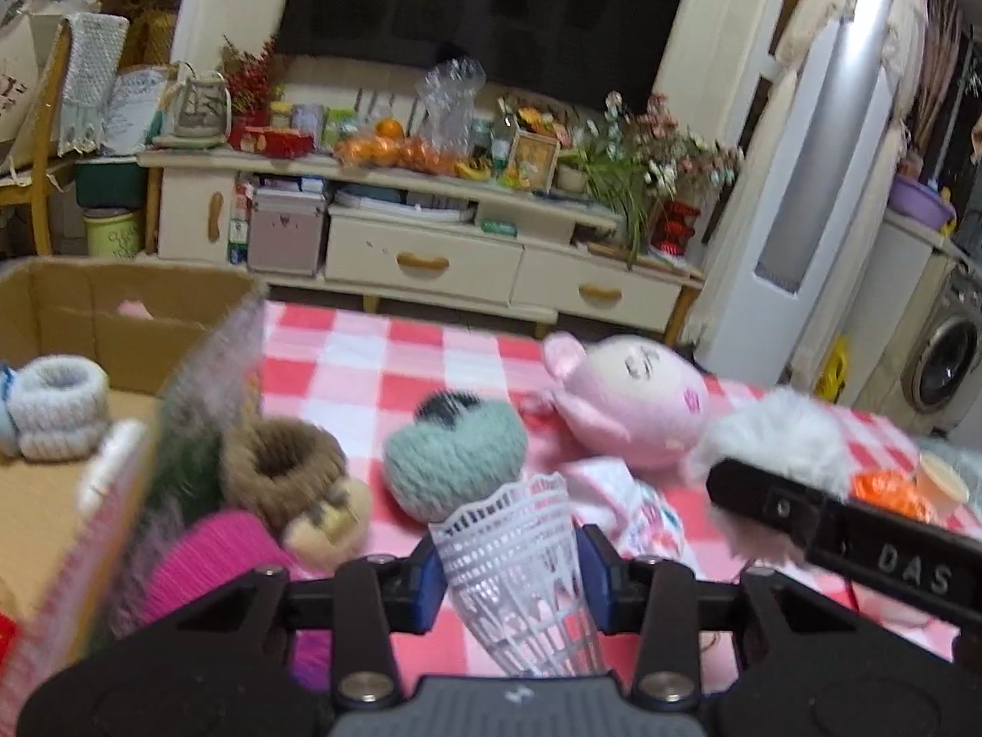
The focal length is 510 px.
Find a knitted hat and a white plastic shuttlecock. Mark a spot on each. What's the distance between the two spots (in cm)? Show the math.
Knitted hat: at (465, 445), depth ≈ 26.7 cm
White plastic shuttlecock: at (507, 550), depth ≈ 11.7 cm
Gap across the image ≈ 3.0 cm
Depth gap = 26.7 − 11.7 = 15.0 cm
Straight-line distance = √(gap across the image² + depth gap²) = √(3.0² + 15.0²) = 15.3 cm
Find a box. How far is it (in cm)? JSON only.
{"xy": [203, 358], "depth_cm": 18.0}
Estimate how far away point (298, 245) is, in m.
1.191
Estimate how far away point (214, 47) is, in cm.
102.6
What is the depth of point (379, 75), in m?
1.221
